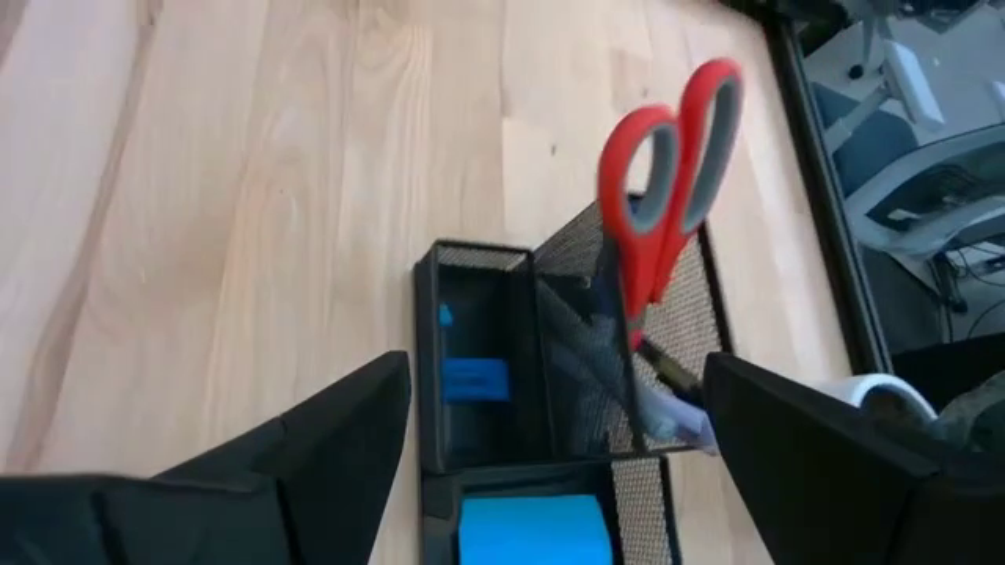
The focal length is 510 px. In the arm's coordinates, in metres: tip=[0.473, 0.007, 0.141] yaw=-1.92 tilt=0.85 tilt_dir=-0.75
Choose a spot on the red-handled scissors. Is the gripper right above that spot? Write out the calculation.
Red-handled scissors: at (650, 229)
Where the gripper would land: (397, 439)
Gap right in the image ≈ 0.062 m
Gap up in the image ≈ 0.066 m
Image right, in the arm's axes = (cos(yaw), sin(yaw)) = (cos(-1.92), sin(-1.92)) = (-0.342, -0.940)
Image up, in the arm's axes = (-sin(yaw), cos(yaw)) = (0.940, -0.342)
Move = gap right * image right + gap up * image up = 0.062 * (-0.342, -0.940) + 0.066 * (0.940, -0.342) = (0.041, -0.081) m
Goal = tip + move = (0.473, 0.007) + (0.041, -0.081) = (0.514, -0.074) m
Length of the move = sqrt(0.041^2 + (-0.081)^2) = 0.091 m
Lined up (within 0.02 m)? 0.091 >= 0.02, so no
